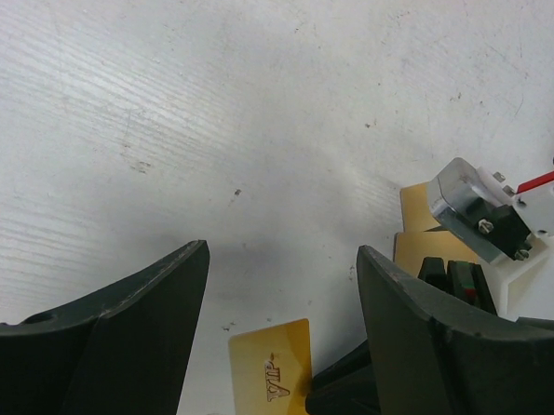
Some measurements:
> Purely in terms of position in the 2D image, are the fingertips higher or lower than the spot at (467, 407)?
higher
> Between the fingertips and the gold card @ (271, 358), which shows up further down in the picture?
the gold card @ (271, 358)
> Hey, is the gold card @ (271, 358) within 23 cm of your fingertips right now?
yes
